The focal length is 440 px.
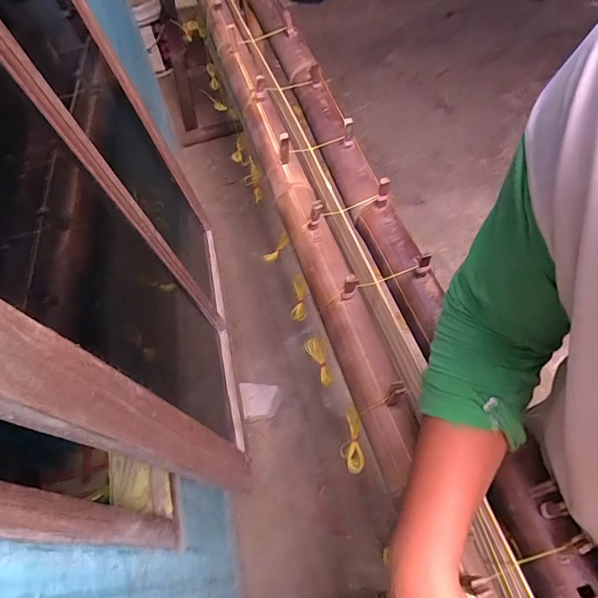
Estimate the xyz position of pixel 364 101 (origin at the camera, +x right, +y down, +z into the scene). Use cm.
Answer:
(31.2, -93.8, 208.5)

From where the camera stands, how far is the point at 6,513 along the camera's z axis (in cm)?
34.8

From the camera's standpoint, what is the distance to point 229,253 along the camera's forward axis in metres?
1.692

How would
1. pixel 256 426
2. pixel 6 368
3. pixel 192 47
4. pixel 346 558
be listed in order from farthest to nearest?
1. pixel 192 47
2. pixel 256 426
3. pixel 346 558
4. pixel 6 368

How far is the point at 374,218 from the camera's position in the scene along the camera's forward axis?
0.699 metres

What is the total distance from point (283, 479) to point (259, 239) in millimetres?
922

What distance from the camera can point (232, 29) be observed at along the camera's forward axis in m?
0.859

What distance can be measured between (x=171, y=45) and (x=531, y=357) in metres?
2.088

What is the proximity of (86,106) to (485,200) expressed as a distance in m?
1.535

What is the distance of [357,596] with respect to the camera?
1.135m

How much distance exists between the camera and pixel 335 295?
62.4 cm

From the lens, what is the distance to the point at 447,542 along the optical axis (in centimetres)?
35.9

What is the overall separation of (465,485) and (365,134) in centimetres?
185.9

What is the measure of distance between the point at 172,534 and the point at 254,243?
4.040 ft

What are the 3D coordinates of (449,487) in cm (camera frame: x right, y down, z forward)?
(12.8, 16.1, 37.3)

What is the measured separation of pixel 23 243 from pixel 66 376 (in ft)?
1.995

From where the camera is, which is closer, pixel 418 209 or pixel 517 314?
pixel 517 314

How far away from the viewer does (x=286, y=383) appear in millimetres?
1455

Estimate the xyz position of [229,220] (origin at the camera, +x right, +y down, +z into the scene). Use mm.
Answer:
(-283, -319, 1775)

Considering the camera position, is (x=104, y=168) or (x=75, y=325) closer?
(x=104, y=168)

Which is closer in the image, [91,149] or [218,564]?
[91,149]

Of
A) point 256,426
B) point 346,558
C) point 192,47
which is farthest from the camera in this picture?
point 192,47

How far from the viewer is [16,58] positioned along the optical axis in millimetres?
372
